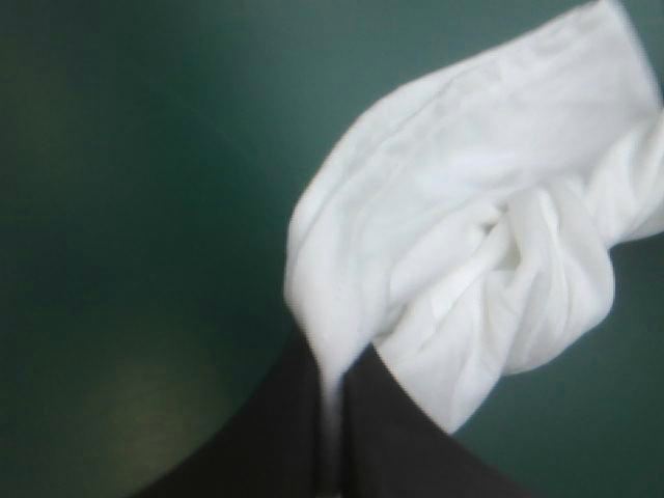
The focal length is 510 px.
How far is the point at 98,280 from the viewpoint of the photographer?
0.297m

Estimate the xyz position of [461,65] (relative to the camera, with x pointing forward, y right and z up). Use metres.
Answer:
(0.284, 0.074, 0.087)

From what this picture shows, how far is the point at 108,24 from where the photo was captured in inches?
11.79

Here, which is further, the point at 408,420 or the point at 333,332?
the point at 333,332

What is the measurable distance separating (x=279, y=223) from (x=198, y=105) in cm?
8.3

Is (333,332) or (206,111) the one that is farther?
(206,111)

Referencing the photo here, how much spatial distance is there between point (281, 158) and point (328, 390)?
0.210 metres

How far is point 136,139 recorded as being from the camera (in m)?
0.298

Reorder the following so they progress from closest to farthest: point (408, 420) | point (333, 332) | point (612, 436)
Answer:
1. point (408, 420)
2. point (333, 332)
3. point (612, 436)

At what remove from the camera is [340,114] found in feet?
0.960

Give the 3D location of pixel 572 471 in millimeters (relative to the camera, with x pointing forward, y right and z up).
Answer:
(281, 132, -134)

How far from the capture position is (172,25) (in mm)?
298

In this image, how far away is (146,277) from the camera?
0.970 ft

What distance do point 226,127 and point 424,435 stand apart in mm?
249

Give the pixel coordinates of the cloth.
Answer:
(467,240)

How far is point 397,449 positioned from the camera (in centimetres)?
6.9

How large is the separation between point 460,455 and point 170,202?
256 mm

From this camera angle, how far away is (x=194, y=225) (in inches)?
11.62
